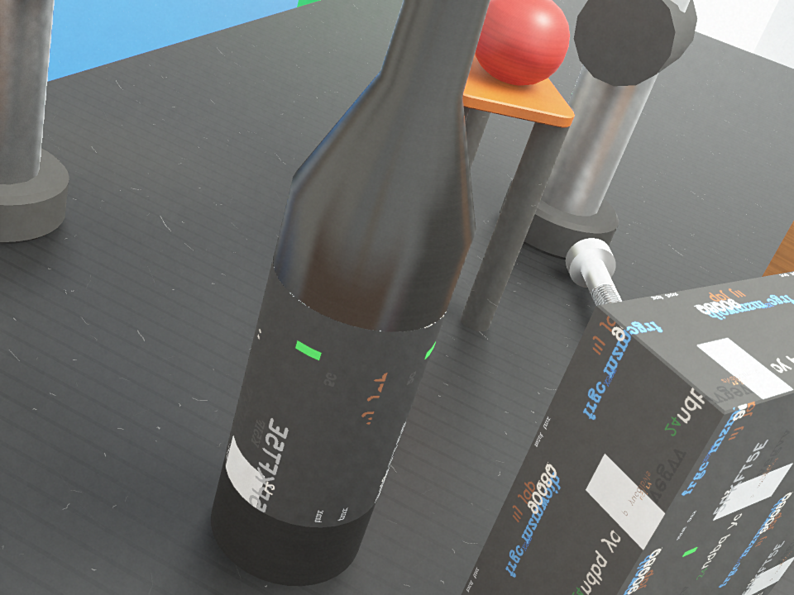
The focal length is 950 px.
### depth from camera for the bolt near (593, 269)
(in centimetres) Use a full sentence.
The camera sees the bolt near (593, 269) at a depth of 74.9 cm.

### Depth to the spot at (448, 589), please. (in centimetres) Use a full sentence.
The camera sees the spot at (448, 589) at a depth of 46.7 cm.

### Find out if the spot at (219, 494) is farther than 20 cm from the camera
yes

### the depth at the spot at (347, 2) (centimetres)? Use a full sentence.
Along the camera's viewing axis, the spot at (347, 2) is 128.9 cm out.

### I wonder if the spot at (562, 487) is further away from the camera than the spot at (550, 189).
no

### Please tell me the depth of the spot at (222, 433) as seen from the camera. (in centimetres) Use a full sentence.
The camera's distance to the spot at (222, 433) comes out to 51.5 cm.

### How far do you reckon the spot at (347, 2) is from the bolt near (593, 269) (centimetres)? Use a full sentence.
The Euclidean distance from the spot at (347, 2) to the bolt near (593, 269) measures 69.7 cm.

